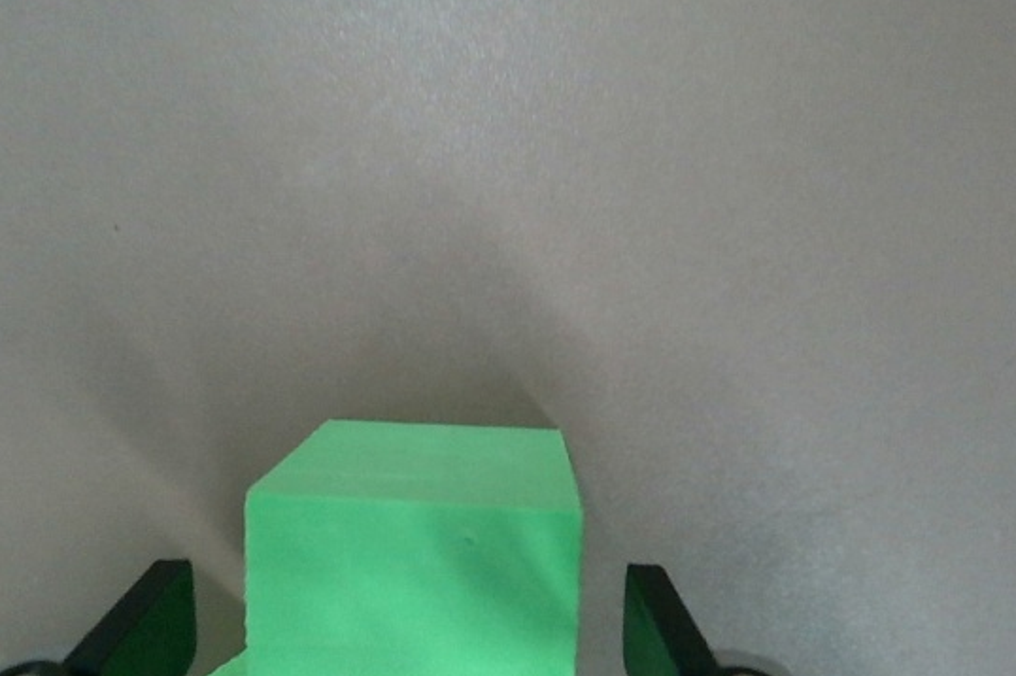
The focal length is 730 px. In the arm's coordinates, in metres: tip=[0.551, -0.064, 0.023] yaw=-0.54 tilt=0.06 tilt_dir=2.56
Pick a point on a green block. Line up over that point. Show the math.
Green block: pixel (412, 601)
Going straight down, the gripper lands at: (409, 611)
Gap right in the picture ~ 0.004 m
Gap up in the picture ~ 0.018 m
Picture right, in the arm's axes = (cos(yaw), sin(yaw)) = (cos(-0.54), sin(-0.54)) = (0.858, -0.514)
Picture up, in the arm's axes = (-sin(yaw), cos(yaw)) = (0.514, 0.858)
Move = gap right * picture right + gap up * picture up = 0.004 * (0.858, -0.514) + 0.018 * (0.514, 0.858) = (0.013, 0.013) m
New position = tip + move = (0.551, -0.064) + (0.013, 0.013) = (0.564, -0.051) m
Length of the move = sqrt(0.013**2 + 0.013**2) = 0.018 m
Lined up before moving (within 0.02 m)? 0.018 < 0.02, so yes
